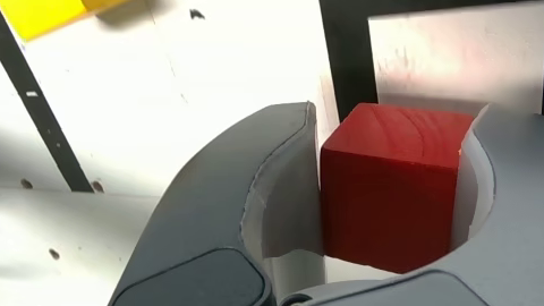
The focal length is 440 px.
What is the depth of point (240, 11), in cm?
18.2
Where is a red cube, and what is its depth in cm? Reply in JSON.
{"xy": [390, 159], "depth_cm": 12.0}
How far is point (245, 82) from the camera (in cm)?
19.9
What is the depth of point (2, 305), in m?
0.415
